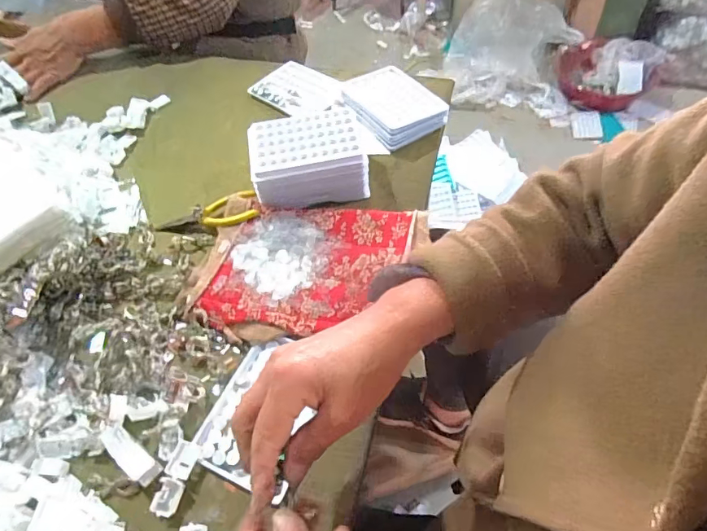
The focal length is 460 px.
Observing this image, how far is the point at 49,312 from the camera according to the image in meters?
0.46

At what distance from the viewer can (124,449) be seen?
378 mm

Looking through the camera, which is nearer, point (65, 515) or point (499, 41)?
point (65, 515)

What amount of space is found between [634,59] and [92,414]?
193.4 cm

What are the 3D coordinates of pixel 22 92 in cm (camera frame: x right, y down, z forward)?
(-50.9, -26.6, 70.0)

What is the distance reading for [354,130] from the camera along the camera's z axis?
52.1 cm

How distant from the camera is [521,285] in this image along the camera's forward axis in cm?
31.4

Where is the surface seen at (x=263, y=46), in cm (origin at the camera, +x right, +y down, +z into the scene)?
(-19.3, -46.7, 97.4)

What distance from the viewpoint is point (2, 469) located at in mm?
370

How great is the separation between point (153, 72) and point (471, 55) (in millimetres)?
1360

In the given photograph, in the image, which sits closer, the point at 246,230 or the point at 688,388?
the point at 688,388

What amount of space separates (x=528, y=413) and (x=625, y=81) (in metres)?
1.71

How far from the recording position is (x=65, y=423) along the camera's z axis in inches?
15.94

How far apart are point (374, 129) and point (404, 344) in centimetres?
34.8

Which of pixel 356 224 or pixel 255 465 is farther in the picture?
pixel 356 224

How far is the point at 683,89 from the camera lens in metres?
1.58

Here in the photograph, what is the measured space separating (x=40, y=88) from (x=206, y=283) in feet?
1.65

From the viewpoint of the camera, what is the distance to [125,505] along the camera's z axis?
14.47 inches

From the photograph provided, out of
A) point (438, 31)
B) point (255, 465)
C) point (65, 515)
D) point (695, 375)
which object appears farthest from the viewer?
point (438, 31)

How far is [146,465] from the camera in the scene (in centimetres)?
36.8

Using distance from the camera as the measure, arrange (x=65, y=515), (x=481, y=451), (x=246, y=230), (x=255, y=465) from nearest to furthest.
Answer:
(x=255, y=465) < (x=65, y=515) < (x=481, y=451) < (x=246, y=230)

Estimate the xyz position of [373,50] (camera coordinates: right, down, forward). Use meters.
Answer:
(0.088, -0.980, 2.076)

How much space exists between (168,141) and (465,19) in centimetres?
144.6
